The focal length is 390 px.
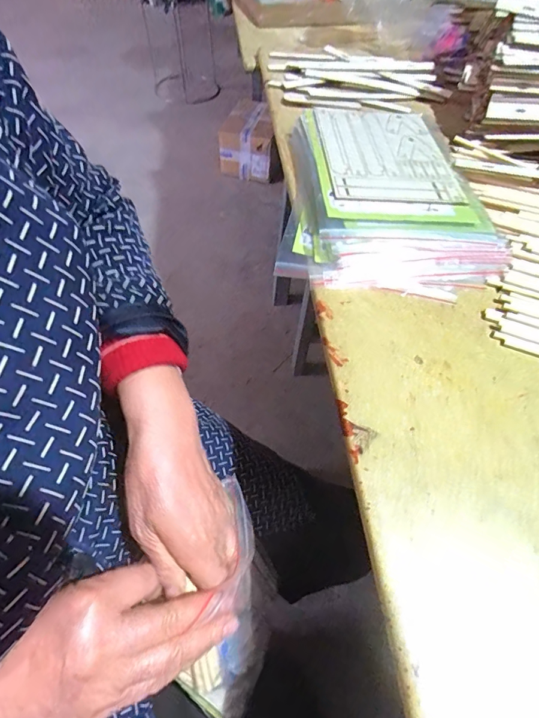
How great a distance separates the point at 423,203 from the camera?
364 millimetres

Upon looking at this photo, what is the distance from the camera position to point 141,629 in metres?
0.225

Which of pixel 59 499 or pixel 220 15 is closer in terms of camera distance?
pixel 59 499

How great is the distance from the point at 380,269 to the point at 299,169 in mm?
163

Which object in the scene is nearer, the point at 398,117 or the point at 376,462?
the point at 376,462

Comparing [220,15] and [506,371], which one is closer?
[506,371]

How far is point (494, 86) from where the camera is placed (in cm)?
45.0

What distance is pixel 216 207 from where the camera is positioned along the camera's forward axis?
5.114 ft

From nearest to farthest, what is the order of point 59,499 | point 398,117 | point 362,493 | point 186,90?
point 59,499 < point 362,493 < point 398,117 < point 186,90

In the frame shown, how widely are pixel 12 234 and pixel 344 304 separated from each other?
0.232 meters

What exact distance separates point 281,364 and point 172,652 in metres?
0.942

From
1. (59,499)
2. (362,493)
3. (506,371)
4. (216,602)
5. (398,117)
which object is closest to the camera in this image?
(59,499)

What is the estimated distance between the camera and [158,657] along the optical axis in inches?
8.93

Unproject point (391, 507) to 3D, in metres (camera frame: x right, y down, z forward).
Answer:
(0.073, 0.089, 0.231)

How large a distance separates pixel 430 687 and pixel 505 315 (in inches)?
10.33

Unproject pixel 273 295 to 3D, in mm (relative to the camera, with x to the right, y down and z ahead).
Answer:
(14, -194, 1188)

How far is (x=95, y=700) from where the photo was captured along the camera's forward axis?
20.9cm

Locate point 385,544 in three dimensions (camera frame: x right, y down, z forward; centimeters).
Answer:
(6.6, 10.5, 21.9)

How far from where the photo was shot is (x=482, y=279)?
1.133 feet

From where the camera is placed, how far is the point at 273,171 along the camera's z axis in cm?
150.3

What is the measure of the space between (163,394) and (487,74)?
0.520 m

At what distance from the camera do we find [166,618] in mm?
236

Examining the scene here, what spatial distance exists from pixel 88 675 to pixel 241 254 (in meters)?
1.338
